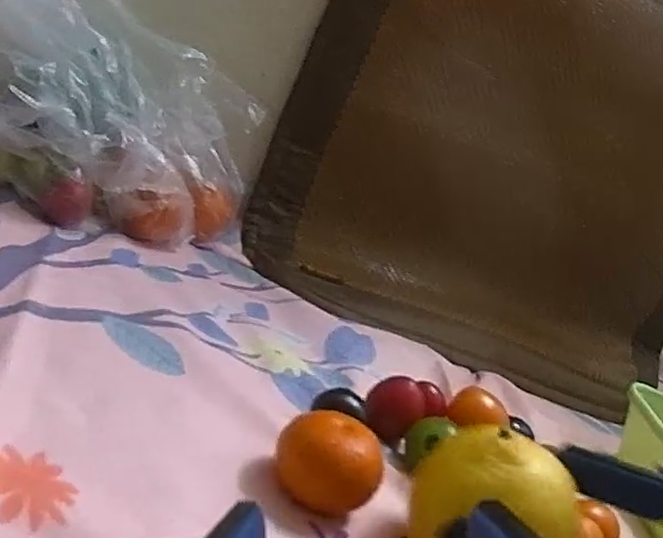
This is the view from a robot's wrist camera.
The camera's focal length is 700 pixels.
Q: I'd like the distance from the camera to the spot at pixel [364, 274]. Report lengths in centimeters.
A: 51.0
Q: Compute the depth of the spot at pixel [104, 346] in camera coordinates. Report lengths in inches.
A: 11.3
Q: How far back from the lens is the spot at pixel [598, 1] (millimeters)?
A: 466
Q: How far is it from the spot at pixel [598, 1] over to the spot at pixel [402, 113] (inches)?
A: 6.8
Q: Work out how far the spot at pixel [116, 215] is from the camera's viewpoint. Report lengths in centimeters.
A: 40.3
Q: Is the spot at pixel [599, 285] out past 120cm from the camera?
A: no
